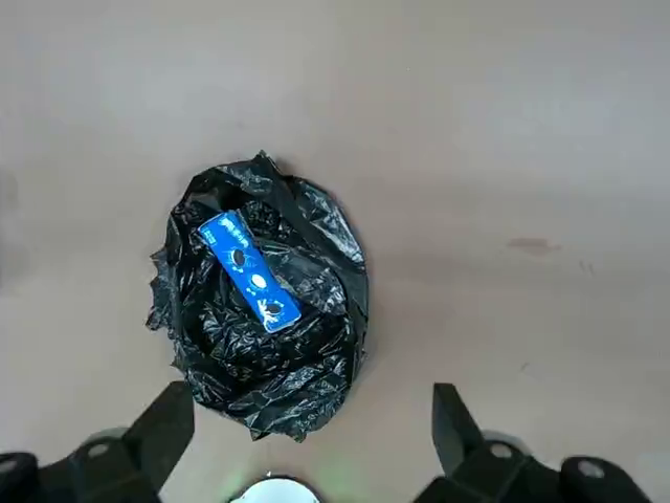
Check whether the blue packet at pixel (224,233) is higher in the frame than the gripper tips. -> yes
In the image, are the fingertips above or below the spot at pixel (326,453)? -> above
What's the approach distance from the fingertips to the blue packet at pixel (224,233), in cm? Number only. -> 37.6
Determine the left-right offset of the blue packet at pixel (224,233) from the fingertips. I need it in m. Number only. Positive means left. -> 0.144
